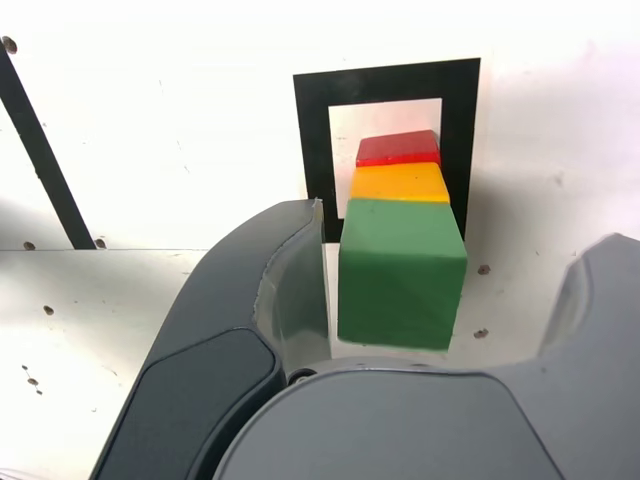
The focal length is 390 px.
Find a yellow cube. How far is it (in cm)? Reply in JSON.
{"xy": [405, 182], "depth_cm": 16.7}
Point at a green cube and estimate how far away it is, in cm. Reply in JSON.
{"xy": [403, 255], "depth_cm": 12.1}
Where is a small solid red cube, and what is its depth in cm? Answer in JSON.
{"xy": [412, 147], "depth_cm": 19.5}
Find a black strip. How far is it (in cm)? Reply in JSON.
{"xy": [72, 222], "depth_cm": 28.7}
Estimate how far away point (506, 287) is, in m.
0.26
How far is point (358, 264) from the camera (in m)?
0.12
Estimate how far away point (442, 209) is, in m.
0.14
